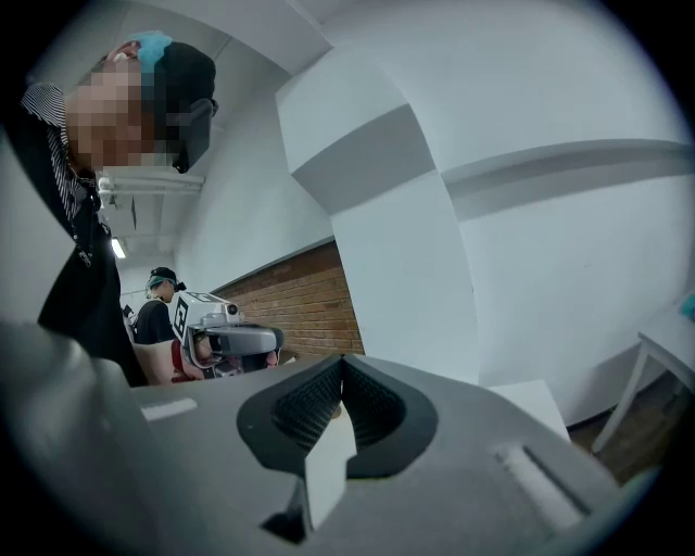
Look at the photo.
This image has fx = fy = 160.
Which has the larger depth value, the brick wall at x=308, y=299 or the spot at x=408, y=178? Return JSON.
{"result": "brick wall at x=308, y=299"}
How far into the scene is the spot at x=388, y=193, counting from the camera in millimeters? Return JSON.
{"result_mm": 482}
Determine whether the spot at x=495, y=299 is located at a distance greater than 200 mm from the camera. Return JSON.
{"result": true}
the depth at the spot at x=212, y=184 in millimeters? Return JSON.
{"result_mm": 1231}
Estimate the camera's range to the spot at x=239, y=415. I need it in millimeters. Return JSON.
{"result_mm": 39}
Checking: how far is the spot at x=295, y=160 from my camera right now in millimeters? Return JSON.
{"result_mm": 447}
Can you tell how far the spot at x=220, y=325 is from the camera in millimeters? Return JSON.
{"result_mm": 192}
